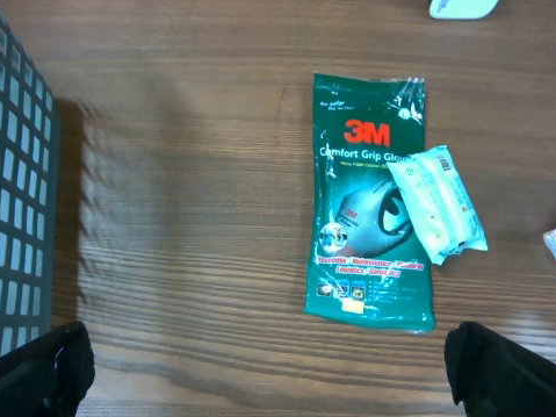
Now find how far the green glove pack at (373, 198) is from the spot at pixel (210, 57). Report lengths in cm. Return JSON.
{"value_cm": 28.1}
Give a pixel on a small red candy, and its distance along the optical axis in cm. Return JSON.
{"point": null, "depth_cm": null}
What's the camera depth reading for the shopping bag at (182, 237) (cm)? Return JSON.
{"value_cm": null}
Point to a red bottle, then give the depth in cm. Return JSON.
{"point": null, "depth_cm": null}
